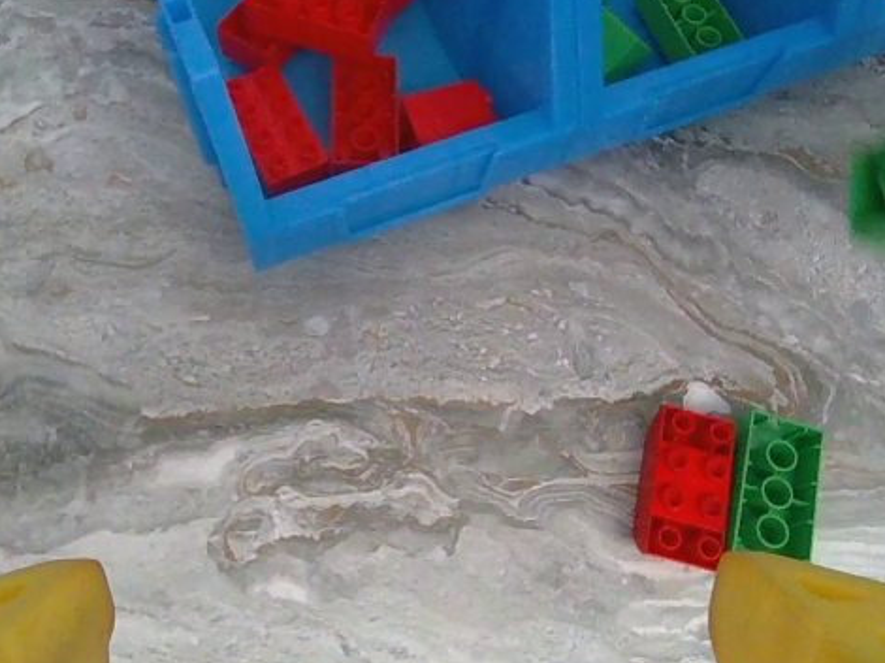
Determine whether the gripper lies to the right or left of the red brick at (688, 486) in image coordinates.

left

Is the gripper's fingertip position past the red brick at (688, 486) after moving 30 centimeters forward? True or false?

true

From the camera's view, does the green brick at (776, 486) sit left or right of the gripper?

right

gripper goes 27 centimeters forward, fingertips short of the green brick at (776, 486)? True or false?

false

